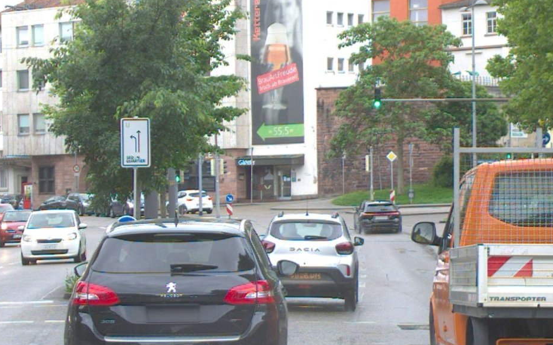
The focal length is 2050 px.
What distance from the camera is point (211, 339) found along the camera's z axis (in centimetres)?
1509

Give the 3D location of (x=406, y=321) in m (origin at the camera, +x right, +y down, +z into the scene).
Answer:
(1.83, 2.09, 28.85)

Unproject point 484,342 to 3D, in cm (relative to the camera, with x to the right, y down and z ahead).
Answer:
(155, 127, 1529)

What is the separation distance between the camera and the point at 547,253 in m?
15.2

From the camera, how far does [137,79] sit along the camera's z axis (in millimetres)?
37012

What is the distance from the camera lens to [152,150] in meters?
35.1

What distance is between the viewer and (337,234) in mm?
31674

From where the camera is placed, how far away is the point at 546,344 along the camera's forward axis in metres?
14.4

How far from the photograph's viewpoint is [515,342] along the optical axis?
13579mm

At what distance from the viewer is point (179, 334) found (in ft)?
49.3

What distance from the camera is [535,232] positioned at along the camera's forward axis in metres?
15.3
